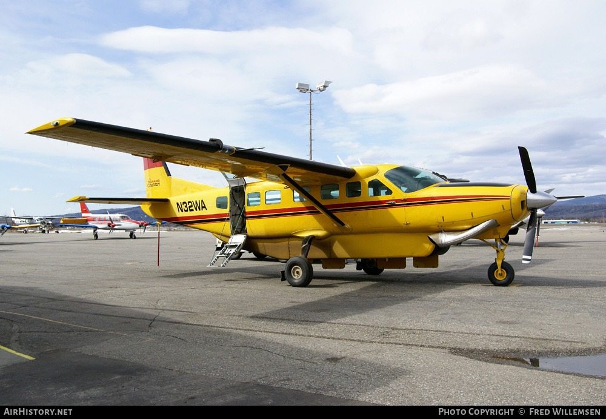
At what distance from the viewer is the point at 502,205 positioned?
9750mm

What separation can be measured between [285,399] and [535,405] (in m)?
2.04

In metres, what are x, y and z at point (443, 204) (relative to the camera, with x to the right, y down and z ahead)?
(3.25, -0.11, 10.30)

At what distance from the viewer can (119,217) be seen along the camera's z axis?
51.4 meters

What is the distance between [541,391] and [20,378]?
4.99 meters

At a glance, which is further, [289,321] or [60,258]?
[60,258]

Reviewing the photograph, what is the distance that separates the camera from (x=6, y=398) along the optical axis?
12.9ft

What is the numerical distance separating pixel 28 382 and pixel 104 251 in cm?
2325

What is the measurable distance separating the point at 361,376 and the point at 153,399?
1.96 metres

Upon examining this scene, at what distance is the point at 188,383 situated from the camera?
168 inches

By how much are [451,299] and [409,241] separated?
228cm

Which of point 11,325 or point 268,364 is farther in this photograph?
point 11,325

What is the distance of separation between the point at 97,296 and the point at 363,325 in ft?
20.2

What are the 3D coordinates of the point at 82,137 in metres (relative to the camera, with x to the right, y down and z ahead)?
(-4.03, -1.31, 8.13)

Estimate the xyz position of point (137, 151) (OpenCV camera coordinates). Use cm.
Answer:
(-352, -124, 947)

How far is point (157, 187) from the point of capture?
16891mm

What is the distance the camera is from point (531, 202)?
9.51 metres

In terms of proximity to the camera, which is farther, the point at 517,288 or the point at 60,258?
the point at 60,258

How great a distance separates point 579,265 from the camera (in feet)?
48.4

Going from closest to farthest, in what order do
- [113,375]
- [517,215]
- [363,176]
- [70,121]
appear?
[113,375]
[70,121]
[517,215]
[363,176]

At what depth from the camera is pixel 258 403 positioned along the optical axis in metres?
3.75

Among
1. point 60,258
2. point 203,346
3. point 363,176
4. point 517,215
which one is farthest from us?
point 60,258

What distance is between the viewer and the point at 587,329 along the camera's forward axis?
614 cm
